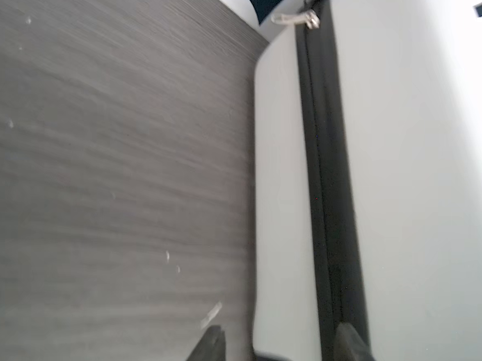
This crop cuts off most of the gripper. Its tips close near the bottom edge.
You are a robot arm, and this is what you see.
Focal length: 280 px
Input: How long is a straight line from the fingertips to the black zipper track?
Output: 0.101 meters.
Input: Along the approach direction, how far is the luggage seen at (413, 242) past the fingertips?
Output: 0.059 meters.
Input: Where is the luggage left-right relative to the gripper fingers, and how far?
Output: 0.077 meters to the right.
